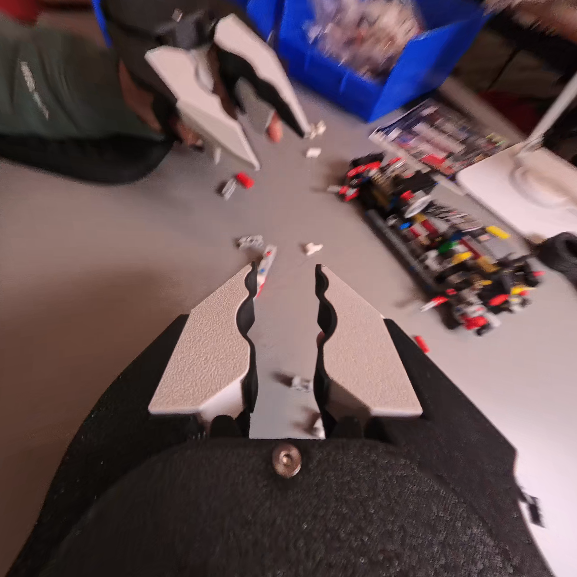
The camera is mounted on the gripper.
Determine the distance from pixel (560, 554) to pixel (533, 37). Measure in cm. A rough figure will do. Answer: 205
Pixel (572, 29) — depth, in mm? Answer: 1020
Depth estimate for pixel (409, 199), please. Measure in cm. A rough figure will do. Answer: 23
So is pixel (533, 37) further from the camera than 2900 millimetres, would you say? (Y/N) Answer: N
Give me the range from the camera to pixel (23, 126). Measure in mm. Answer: 249
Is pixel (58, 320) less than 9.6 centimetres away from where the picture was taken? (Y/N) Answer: N
